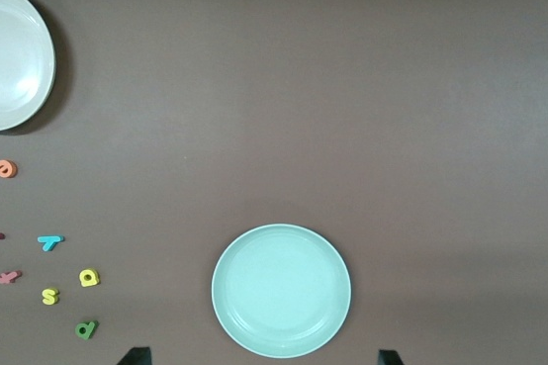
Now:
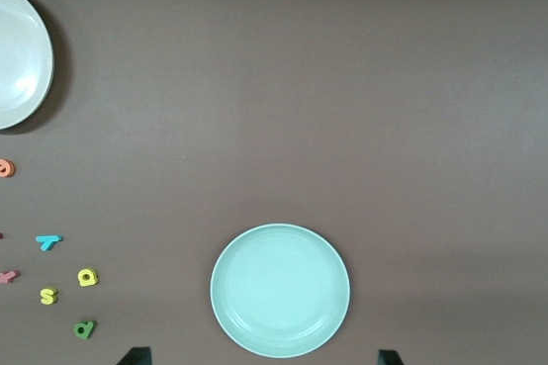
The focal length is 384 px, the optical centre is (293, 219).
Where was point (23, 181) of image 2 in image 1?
[24, 182]
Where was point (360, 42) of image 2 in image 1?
[361, 42]
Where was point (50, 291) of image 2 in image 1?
[52, 291]
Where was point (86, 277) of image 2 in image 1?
[88, 277]
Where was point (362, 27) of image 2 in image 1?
[363, 28]
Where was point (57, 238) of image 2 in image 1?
[59, 239]
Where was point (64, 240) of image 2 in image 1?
[66, 241]
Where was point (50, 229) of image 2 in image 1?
[52, 230]
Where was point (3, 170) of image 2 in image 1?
[5, 171]
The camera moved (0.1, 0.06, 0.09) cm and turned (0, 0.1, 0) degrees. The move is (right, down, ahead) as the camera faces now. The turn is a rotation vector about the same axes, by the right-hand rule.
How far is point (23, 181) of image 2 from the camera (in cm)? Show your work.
In image 1: (24, 182)
Lens distortion: small
Corrected for the turn = (24, 182) rotated by (0, -0.1, 0) degrees = (23, 182)
Parallax in y = 182 − 181 = 1 px, too small to triangulate
Estimated depth ≈ 56.2 cm
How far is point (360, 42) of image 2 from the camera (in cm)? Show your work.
In image 1: (361, 42)
Lens distortion: small
Corrected for the turn = (361, 42) rotated by (0, -0.1, 0) degrees = (360, 42)
Parallax in x = 360 − 360 = 0 px, too small to triangulate
Estimated depth ≈ 52.0 cm
